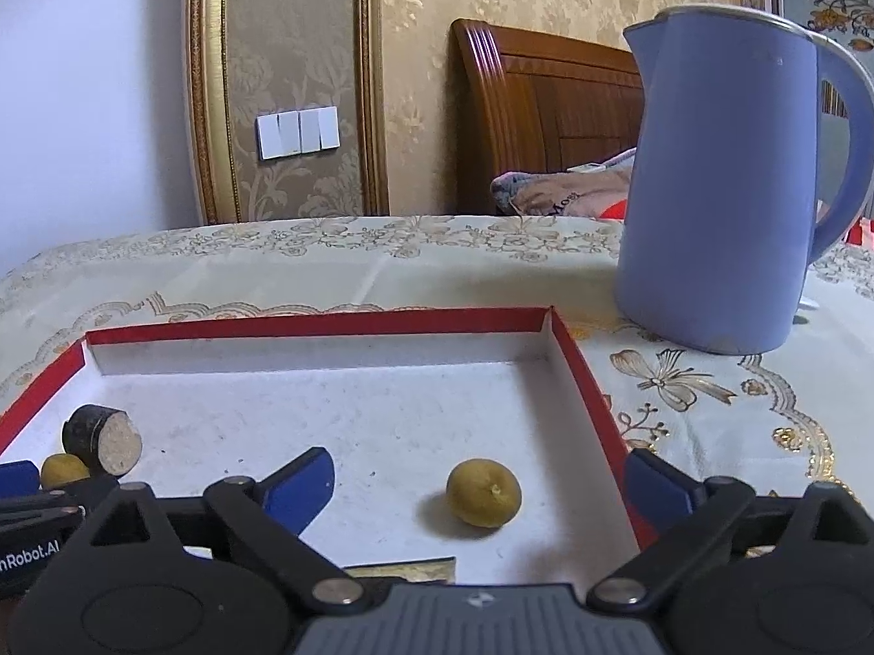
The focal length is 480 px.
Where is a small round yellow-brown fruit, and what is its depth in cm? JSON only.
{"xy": [483, 493], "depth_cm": 17.2}
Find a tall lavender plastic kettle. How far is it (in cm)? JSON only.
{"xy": [724, 234], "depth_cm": 27.6}
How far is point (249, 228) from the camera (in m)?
0.56
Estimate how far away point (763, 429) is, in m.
0.23
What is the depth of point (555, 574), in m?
0.16
